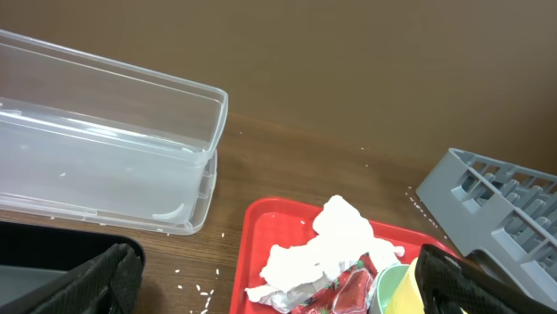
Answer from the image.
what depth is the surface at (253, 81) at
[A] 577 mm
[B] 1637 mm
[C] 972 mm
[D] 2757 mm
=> [A]
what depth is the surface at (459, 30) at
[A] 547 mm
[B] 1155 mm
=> [A]
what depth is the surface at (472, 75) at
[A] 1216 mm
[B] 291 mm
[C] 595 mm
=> [C]
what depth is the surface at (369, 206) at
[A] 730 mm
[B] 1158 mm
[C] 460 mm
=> [C]
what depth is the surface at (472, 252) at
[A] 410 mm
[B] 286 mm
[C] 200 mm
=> [A]
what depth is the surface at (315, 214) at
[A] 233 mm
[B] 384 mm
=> [B]
